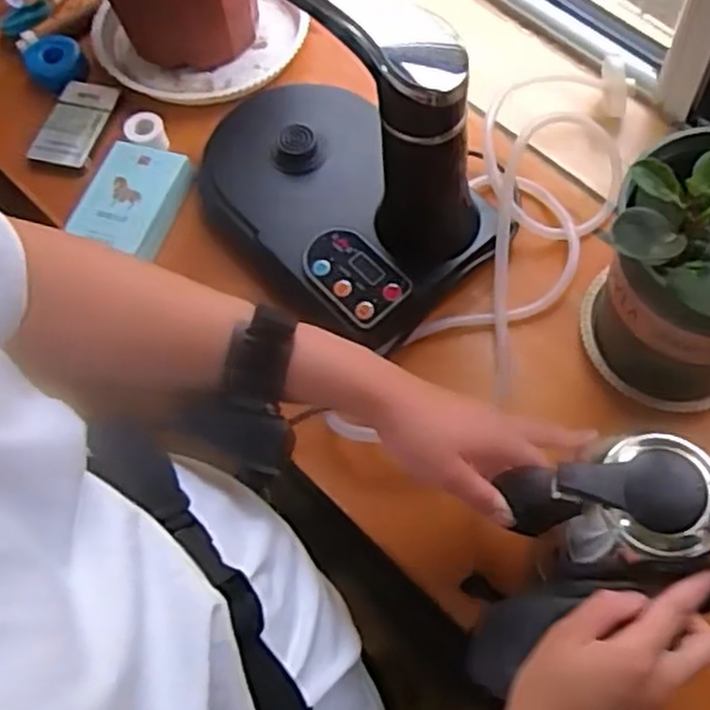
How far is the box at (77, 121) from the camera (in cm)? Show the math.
Edges: (94, 84), (52, 169)
Actual size: about 9.2 cm
Size in the image = sqrt((94 - 52)^2 + (169 - 84)^2) = 95 px
Focal length: about 750 px
Distance = focal length * actual size / size in the image = 750 * 9.2 / 95 = 72.6 cm
